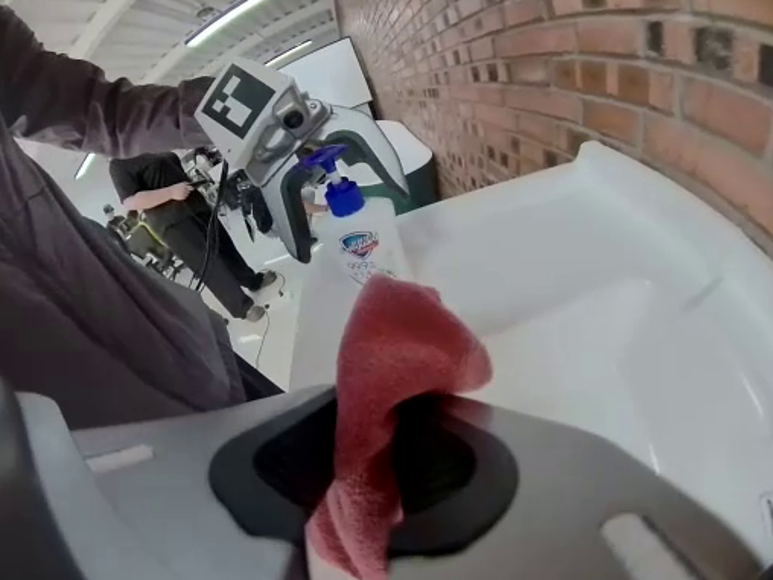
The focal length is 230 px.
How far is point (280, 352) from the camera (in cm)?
141.7
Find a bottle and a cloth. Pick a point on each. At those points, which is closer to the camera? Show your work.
Bottle: at (359, 233), depth: about 19.3 cm
Cloth: at (403, 347), depth: about 8.6 cm
Comparison: 8.6 < 19.3
Answer: cloth
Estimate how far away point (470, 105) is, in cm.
62.3
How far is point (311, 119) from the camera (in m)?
0.176
